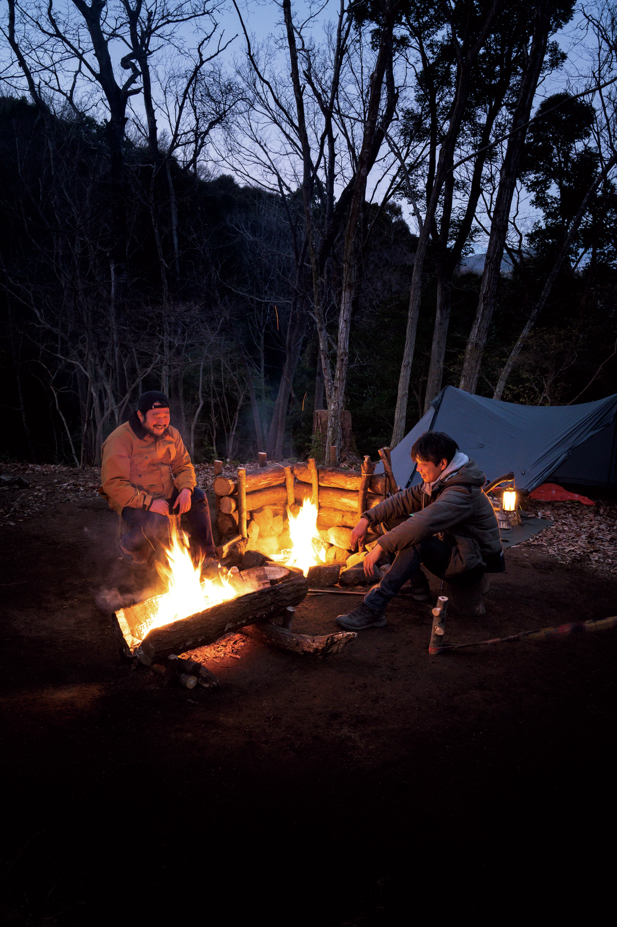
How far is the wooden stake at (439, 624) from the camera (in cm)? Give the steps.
Endpoints: (441, 596), (434, 654)
Physical size ≈ 38.0 cm
Apparent size = √((441 - 434)² + (654 - 596)²) = 58 px
Focal length ≈ 510 px
Depth = focal length × physical size / apparent size = 510 × 38.0 / 58 = 334.1 cm
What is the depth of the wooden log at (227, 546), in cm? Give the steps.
Endpoints: (216, 554), (241, 537)
Physical size ≈ 28.7 cm
Apparent size = √((241 - 216)² + (554 - 537)²) = 30 px
Depth = focal length × physical size / apparent size = 510 × 28.7 / 30 = 487.9 cm
